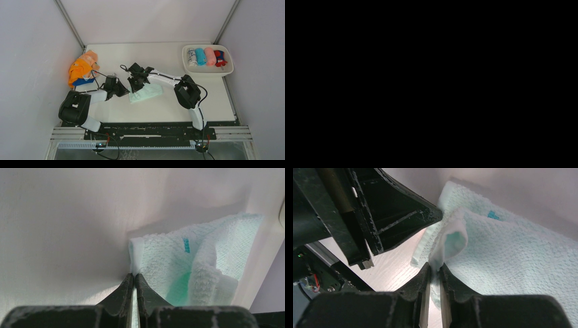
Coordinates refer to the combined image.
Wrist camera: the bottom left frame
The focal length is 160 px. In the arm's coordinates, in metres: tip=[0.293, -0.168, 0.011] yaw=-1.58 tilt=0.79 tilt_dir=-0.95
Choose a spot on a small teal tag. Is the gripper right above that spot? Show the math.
Small teal tag: pixel (186, 245)
Where the gripper would land: (132, 275)
Offset right in the picture ≈ 0.062 m
Offset up in the picture ≈ 0.019 m
Picture right, in the arm's axes = (cos(yaw), sin(yaw)) = (cos(-1.58), sin(-1.58)) = (-0.009, -1.000)
Picture up, in the arm's axes = (-sin(yaw), cos(yaw)) = (1.000, -0.009)
Move = offset right · picture right + offset up · picture up = 0.062 · (-0.009, -1.000) + 0.019 · (1.000, -0.009) = (0.018, -0.062) m
New position = tip + move = (0.293, -0.168) + (0.018, -0.062) = (0.311, -0.230) m
Length of the move = √(0.018² + (-0.062)²) = 0.065 m
Lined up (within 0.02 m)? 0.065 ≥ 0.02, so no
